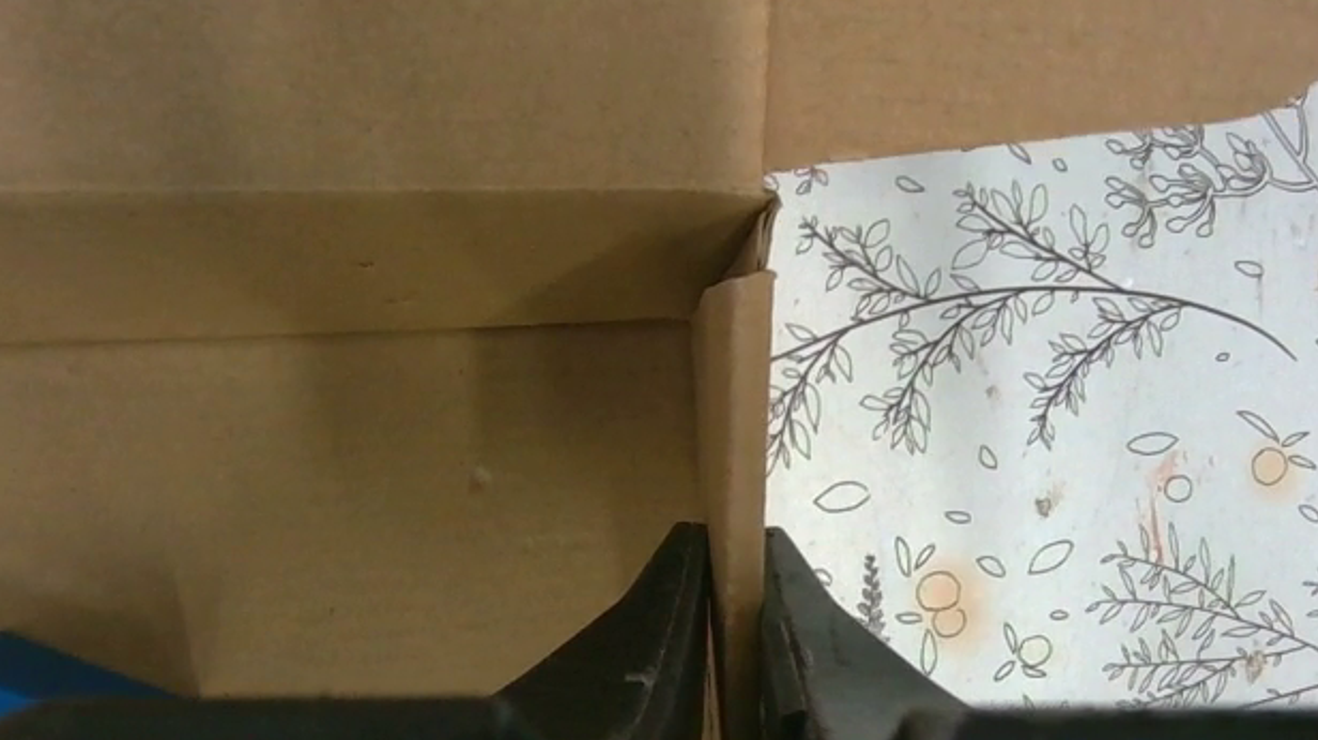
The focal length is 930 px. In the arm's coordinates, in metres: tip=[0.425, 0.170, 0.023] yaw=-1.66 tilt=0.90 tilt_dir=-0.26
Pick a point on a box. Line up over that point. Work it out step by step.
Box: pixel (296, 206)
Spot straight below the gripper: (714, 540)
Error right in the image ≈ -0.057 m
Error up in the image ≈ 0.045 m
Image right, in the arm's axes = (cos(yaw), sin(yaw)) = (cos(-1.66), sin(-1.66)) = (-0.089, -0.996)
Image up, in the arm's axes = (-sin(yaw), cos(yaw)) = (0.996, -0.089)
Move = error right × image right + error up × image up = -0.057 × (-0.089, -0.996) + 0.045 × (0.996, -0.089) = (0.050, 0.053) m
Goal = tip + move = (0.425, 0.170) + (0.050, 0.053) = (0.475, 0.223) m
Length of the move = √(0.050² + 0.053²) = 0.073 m
Lined up before moving (within 0.02 m)? 0.073 ≥ 0.02, so no
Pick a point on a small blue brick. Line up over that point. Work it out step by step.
Small blue brick: pixel (5, 672)
Spot straight below the gripper: (714, 540)
Error right in the image ≈ -0.105 m
Error up in the image ≈ -0.014 m
Image right, in the arm's axes = (cos(yaw), sin(yaw)) = (cos(-1.66), sin(-1.66)) = (-0.089, -0.996)
Image up, in the arm's axes = (-sin(yaw), cos(yaw)) = (0.996, -0.089)
Move = error right × image right + error up × image up = -0.105 × (-0.089, -0.996) + (-0.014) × (0.996, -0.089) = (-0.005, 0.106) m
Goal = tip + move = (0.425, 0.170) + (-0.005, 0.106) = (0.420, 0.276) m
Length of the move = √((-0.005)² + 0.106²) = 0.106 m
Lined up before moving (within 0.02 m)? 0.106 ≥ 0.02, so no
